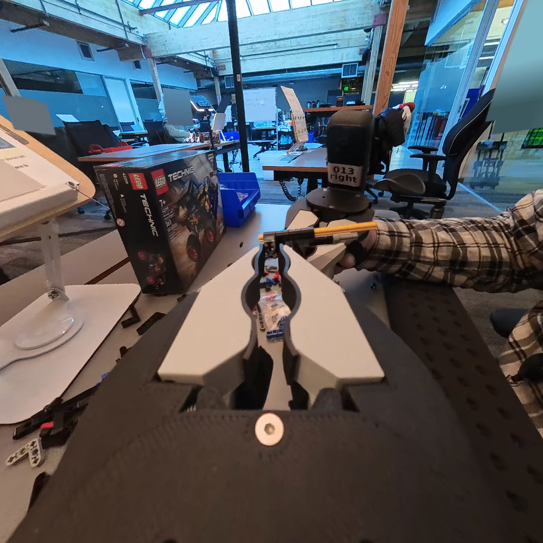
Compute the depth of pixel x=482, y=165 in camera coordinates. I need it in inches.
Somewhere near 131.9 in.
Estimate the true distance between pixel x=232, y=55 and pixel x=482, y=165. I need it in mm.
It comes to 3937 mm.
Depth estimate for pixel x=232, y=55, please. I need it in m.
I'd estimate 1.281 m.
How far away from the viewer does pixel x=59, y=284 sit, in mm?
Looks like 355 mm.
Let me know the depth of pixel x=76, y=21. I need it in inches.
It's about 184.3 in away.
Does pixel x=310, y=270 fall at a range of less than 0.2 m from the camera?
yes
